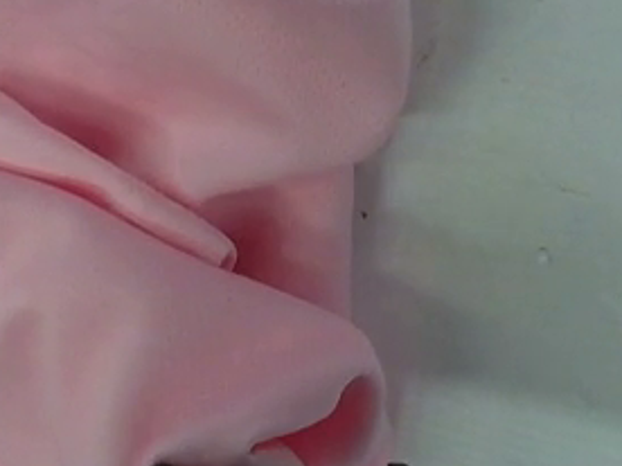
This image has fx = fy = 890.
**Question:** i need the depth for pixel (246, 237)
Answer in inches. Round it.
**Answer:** Approximately 7 in.

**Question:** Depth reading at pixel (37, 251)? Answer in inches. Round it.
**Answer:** Approximately 6 in.

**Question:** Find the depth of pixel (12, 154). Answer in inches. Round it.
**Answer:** Approximately 6 in.

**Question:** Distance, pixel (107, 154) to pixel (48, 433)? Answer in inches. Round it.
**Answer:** Approximately 2 in.

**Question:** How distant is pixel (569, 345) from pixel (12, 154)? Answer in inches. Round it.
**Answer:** Approximately 4 in.

